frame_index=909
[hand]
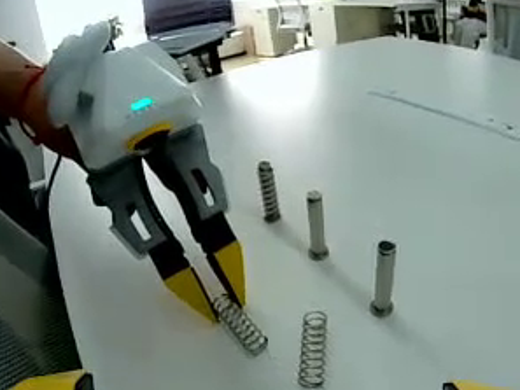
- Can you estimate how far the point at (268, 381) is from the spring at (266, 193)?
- 176 mm.
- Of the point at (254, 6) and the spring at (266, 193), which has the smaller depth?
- The spring at (266, 193).
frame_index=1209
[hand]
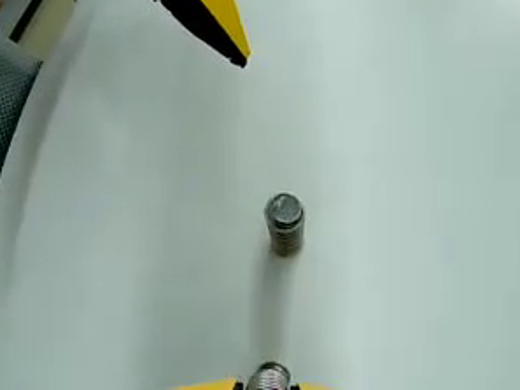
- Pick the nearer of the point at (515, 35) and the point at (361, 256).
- The point at (361, 256).
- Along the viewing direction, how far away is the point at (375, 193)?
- 202 mm.
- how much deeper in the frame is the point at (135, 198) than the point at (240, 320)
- 28 mm.
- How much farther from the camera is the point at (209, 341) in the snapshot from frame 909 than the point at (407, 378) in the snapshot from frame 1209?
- 76 mm.
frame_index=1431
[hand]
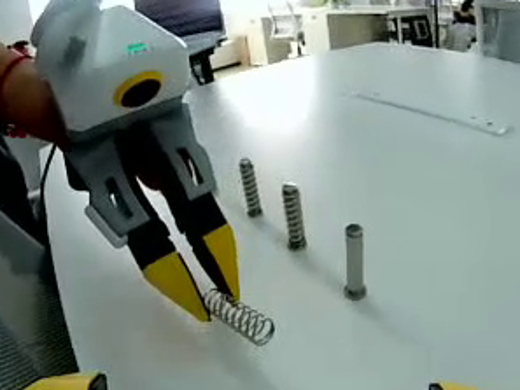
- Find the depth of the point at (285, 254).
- 315 mm.
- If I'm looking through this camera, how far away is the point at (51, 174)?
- 589 mm.
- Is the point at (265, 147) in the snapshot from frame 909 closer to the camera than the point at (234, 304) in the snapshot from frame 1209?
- Nope.
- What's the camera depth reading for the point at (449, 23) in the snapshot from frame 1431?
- 3819 mm.
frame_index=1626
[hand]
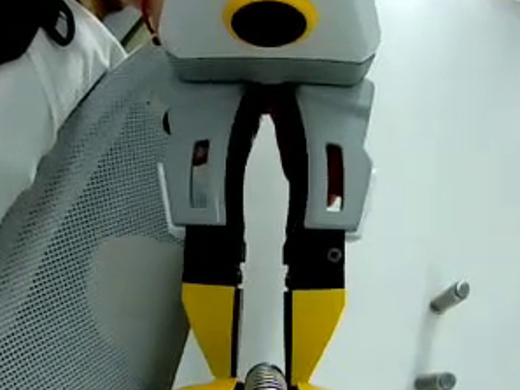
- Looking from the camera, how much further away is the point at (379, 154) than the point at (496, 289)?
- 83 mm.
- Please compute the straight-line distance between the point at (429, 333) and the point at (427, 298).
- 32 mm.
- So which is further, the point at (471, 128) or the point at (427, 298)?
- The point at (471, 128).
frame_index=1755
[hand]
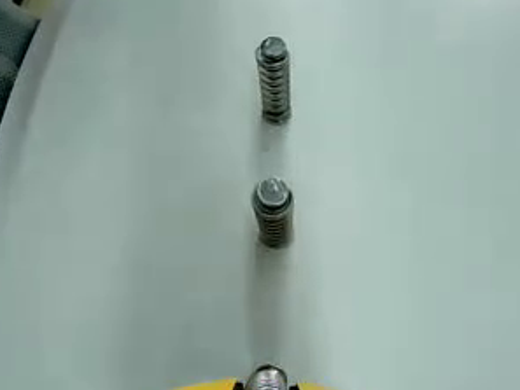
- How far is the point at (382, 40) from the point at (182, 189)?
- 167 mm.
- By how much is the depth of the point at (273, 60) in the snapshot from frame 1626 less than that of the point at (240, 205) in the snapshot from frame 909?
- 258 mm.
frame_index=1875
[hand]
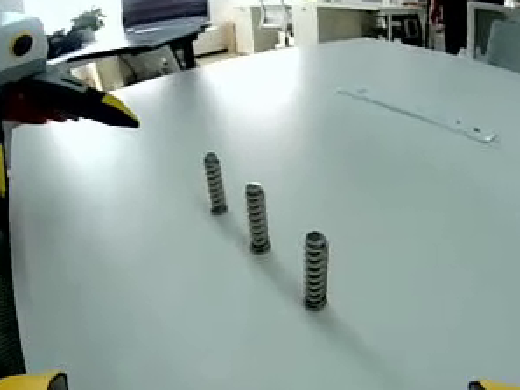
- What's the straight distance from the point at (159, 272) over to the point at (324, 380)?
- 155 mm.
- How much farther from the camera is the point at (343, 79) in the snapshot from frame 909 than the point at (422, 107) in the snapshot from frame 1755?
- 541 mm.
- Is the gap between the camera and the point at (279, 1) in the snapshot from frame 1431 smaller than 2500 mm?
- Nope.
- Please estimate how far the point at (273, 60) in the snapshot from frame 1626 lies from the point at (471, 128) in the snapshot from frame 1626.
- 359 mm.
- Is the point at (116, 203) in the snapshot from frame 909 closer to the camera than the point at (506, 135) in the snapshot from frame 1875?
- Yep.
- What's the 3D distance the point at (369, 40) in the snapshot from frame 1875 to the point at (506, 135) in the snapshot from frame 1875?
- 831 mm.
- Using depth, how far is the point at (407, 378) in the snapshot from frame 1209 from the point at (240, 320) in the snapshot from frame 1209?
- 93 mm.
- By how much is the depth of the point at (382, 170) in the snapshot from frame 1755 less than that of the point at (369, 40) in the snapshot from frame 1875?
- 977 mm.
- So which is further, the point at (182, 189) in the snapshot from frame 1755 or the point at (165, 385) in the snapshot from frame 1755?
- The point at (182, 189) in the snapshot from frame 1755.
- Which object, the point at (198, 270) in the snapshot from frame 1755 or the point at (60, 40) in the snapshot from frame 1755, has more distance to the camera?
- The point at (60, 40) in the snapshot from frame 1755.
